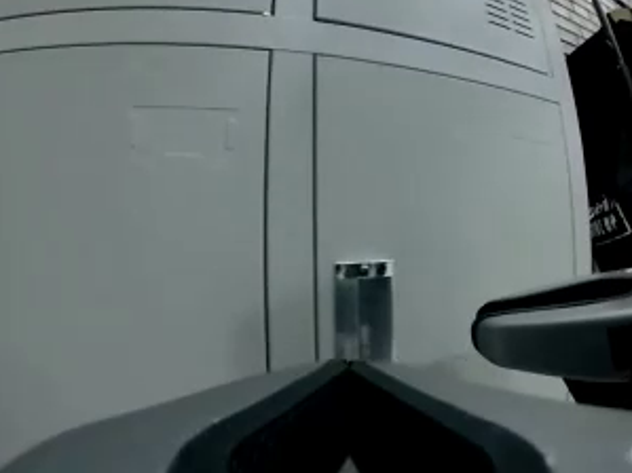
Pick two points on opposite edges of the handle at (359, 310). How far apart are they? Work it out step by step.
True size ≈ 4.1 cm
Edge pixels: (332, 310), (392, 310)
Apparent size = 392 − 332 = 60 px
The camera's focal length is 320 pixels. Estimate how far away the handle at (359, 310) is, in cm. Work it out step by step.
Distance = focal length × true size ÷ apparent size = 320 × 4.1 ÷ 60 = 21.9 cm
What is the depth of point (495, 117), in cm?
26.1
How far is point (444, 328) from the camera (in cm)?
22.4
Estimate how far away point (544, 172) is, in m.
0.272
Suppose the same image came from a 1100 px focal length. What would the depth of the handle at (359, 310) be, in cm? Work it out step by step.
Distance = focal length × true size ÷ apparent size = 1100 × 4.1 ÷ 60 = 75.2 cm
